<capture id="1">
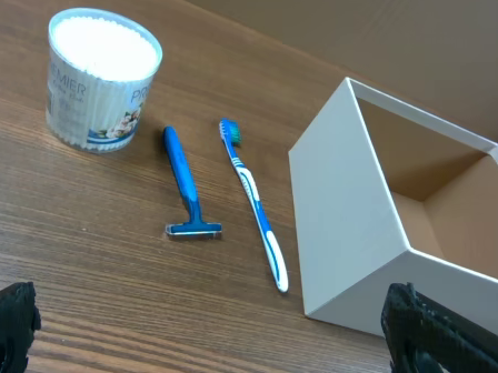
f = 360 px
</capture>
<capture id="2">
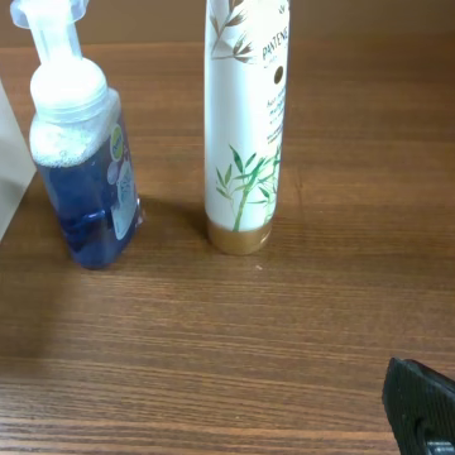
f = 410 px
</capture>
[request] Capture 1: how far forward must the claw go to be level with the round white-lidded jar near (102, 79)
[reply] 169 mm.
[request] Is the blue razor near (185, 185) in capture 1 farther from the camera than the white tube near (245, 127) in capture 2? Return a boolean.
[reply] True
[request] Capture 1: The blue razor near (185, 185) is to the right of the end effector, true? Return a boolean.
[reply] False
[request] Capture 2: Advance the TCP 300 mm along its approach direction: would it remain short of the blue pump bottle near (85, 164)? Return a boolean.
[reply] False
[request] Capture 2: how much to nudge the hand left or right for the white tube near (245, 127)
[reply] 24 mm right.
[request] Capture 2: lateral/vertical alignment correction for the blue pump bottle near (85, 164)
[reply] 66 mm left and 6 mm up.
